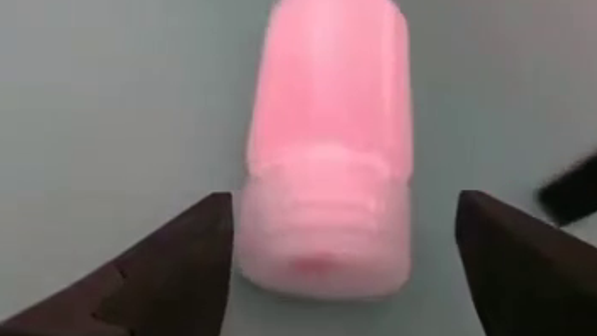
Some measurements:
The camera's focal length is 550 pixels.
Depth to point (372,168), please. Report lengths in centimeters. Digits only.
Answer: 10.6
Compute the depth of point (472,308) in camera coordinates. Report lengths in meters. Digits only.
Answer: 0.128
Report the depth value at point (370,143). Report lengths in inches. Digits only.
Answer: 4.3
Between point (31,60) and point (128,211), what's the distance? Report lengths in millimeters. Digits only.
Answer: 46
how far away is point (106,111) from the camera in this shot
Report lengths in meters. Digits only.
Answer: 0.128
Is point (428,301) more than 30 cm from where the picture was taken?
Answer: no
